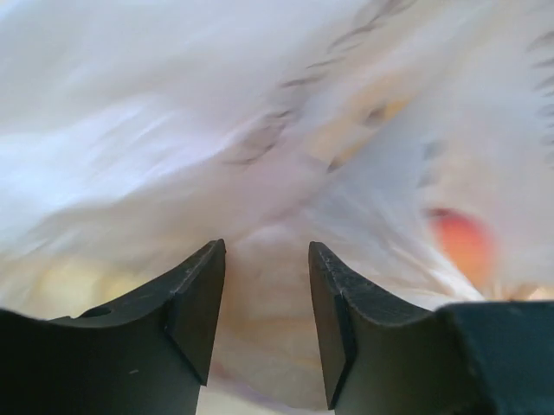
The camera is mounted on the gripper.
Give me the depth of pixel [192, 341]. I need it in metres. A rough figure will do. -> 0.10 m
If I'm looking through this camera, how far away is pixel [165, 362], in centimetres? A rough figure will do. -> 8 cm
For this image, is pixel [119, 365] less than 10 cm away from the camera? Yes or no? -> Yes
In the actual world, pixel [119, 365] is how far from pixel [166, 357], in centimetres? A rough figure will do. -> 2 cm
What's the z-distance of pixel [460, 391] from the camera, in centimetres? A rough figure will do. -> 3 cm
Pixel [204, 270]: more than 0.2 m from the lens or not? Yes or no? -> No
